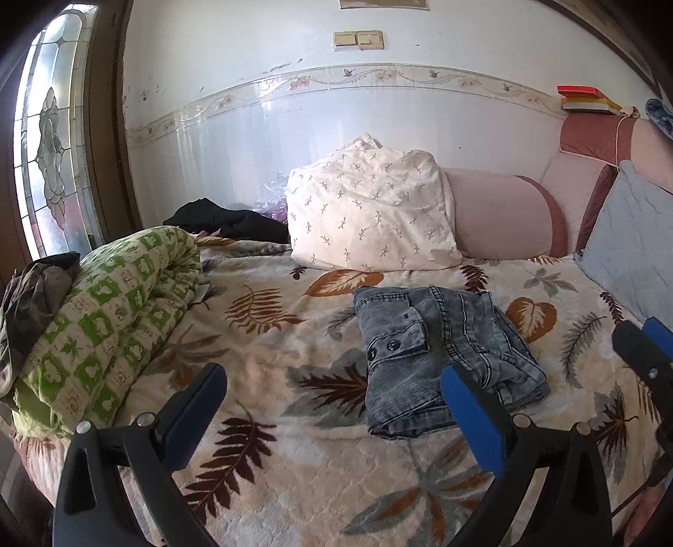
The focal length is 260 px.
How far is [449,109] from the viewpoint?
2.135ft

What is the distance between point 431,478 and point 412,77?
0.99 metres

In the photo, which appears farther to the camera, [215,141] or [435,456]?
[215,141]

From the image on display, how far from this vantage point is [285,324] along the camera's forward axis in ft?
1.28

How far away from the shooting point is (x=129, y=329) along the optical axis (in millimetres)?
294

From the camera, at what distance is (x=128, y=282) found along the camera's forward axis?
0.28 m

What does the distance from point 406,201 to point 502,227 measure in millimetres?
284

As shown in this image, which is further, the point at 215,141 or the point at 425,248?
the point at 215,141

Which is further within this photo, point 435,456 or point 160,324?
point 160,324

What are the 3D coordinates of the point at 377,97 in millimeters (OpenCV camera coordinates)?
(149, -633, 672)

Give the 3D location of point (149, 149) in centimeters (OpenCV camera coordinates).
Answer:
(-82.5, -63.2, 82.0)

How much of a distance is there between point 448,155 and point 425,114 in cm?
16.3

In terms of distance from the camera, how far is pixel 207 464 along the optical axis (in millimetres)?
189

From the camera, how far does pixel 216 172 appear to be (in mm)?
865

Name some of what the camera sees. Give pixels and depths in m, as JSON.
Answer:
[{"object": "pillow", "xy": [370, 210], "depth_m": 0.507}, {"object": "bed", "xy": [295, 463], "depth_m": 0.201}]

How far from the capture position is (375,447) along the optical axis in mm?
214

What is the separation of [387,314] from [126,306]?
1.111ft

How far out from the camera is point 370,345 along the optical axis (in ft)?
0.83
